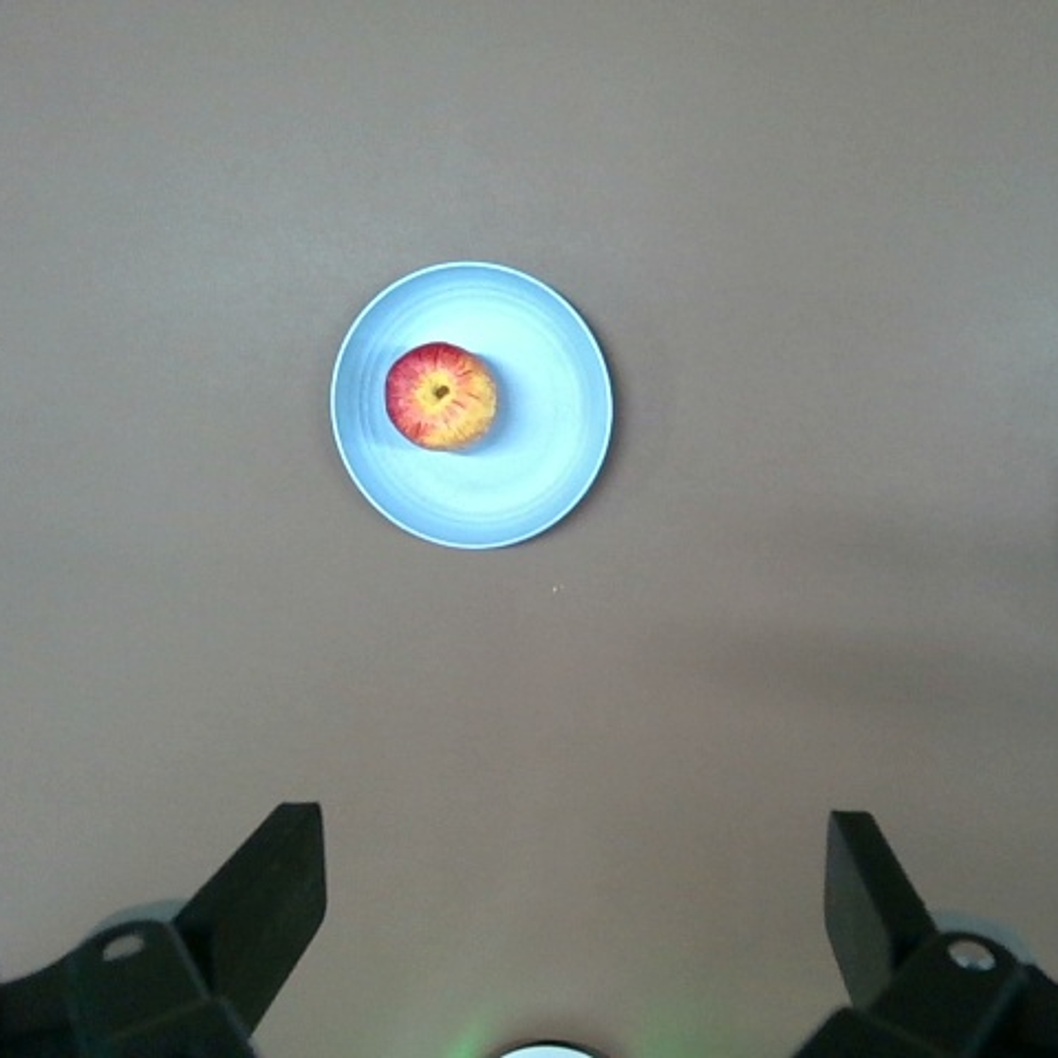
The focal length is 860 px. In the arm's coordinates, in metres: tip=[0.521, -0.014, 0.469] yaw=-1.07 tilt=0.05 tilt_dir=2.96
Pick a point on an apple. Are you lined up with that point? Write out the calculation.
Apple: at (441, 395)
Where the gripper would land: (638, 540)
Offset right in the image: about -0.126 m
Offset up in the image: about 0.107 m
Image right, in the arm's axes = (cos(yaw), sin(yaw)) = (cos(-1.07), sin(-1.07)) = (0.480, -0.877)
Image up, in the arm's axes = (-sin(yaw), cos(yaw)) = (0.877, 0.480)
Move = offset right * image right + offset up * image up = -0.126 * (0.480, -0.877) + 0.107 * (0.877, 0.480) = (0.033, 0.162) m
New position = tip + move = (0.521, -0.014) + (0.033, 0.162) = (0.554, 0.148) m
Length of the move = sqrt(0.033^2 + 0.162^2) = 0.165 m
Lined up (within 0.02 m)? 0.165 >= 0.02, so no
